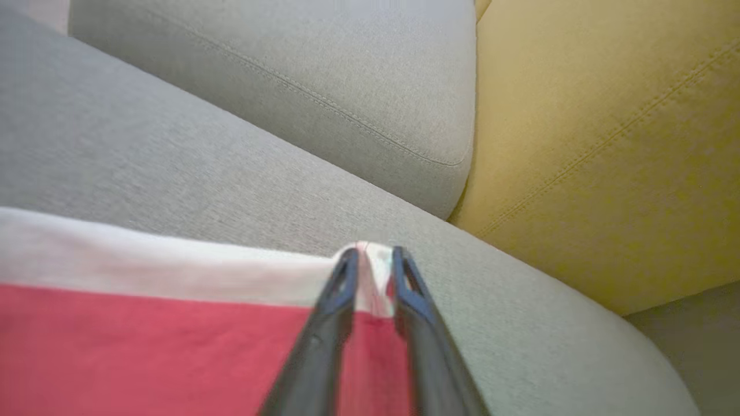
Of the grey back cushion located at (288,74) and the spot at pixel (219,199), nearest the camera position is the spot at pixel (219,199).
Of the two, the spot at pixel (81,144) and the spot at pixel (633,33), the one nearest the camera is the spot at pixel (81,144).
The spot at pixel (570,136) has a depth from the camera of 11.2 in.
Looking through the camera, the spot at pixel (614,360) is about 10.9 in away.
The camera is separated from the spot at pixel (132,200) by 6.4 in.
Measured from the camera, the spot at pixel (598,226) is 12.0 in away.
